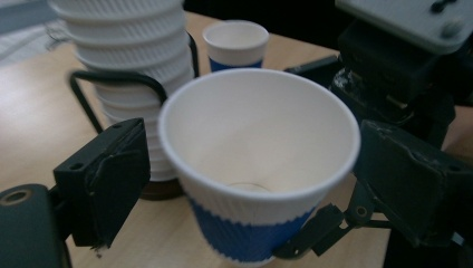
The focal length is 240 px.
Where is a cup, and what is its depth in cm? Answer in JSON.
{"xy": [235, 38], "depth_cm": 32.2}
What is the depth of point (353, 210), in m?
0.121
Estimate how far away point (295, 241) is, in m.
0.118
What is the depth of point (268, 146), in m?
0.136
